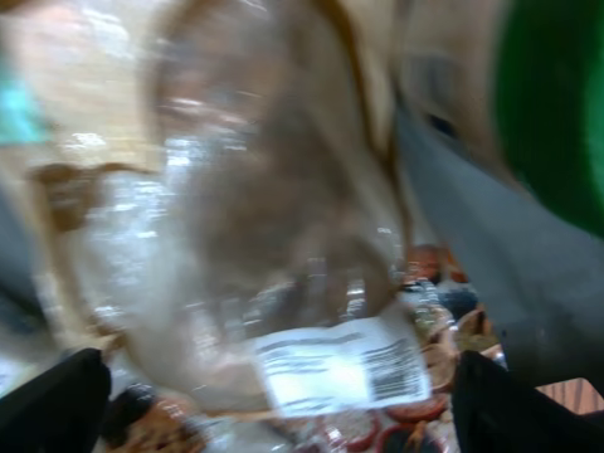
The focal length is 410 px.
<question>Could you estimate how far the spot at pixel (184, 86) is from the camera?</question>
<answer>10 centimetres, roughly.</answer>
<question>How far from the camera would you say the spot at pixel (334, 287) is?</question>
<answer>About 12 centimetres from the camera.</answer>
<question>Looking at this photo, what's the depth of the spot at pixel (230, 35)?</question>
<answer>Estimated at 9 centimetres.</answer>
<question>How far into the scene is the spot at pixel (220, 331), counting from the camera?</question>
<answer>Around 13 centimetres.</answer>
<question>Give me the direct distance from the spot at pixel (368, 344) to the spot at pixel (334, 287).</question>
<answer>Best guess: 2 centimetres.</answer>
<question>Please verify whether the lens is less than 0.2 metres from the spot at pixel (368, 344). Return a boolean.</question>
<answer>true</answer>
